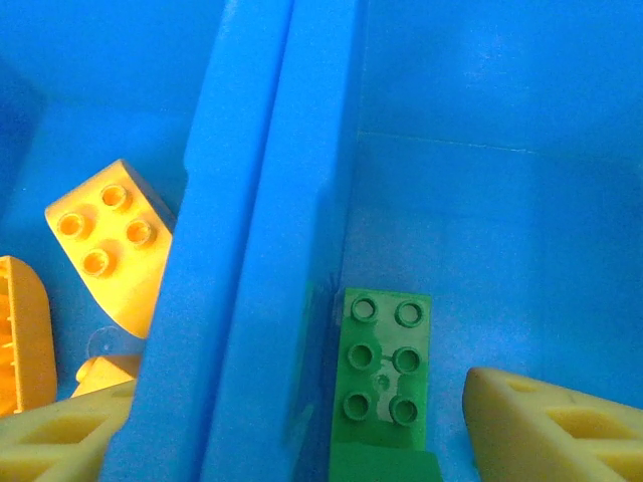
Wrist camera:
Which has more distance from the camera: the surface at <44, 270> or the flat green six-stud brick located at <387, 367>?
the surface at <44, 270>
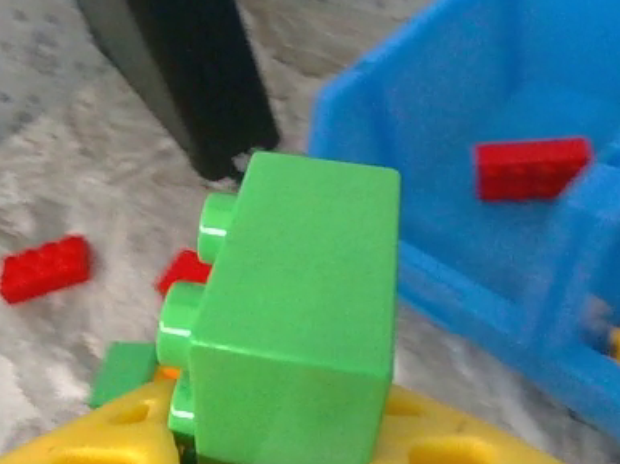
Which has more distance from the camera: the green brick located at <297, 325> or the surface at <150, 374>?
the surface at <150, 374>
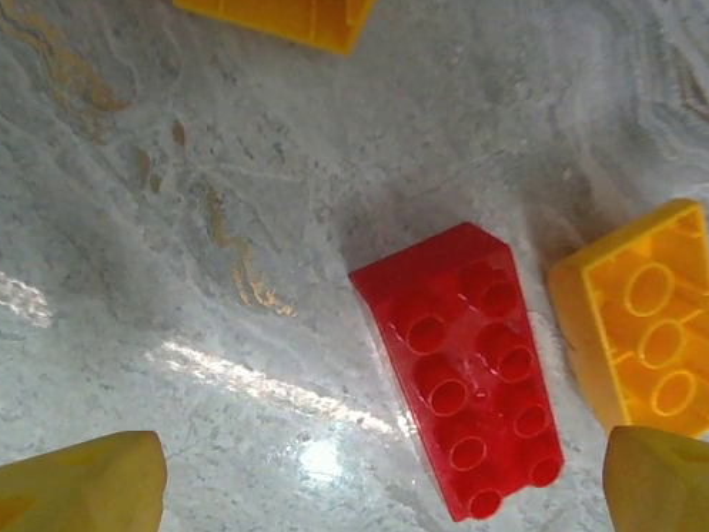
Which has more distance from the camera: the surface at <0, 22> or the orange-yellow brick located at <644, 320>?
the orange-yellow brick located at <644, 320>
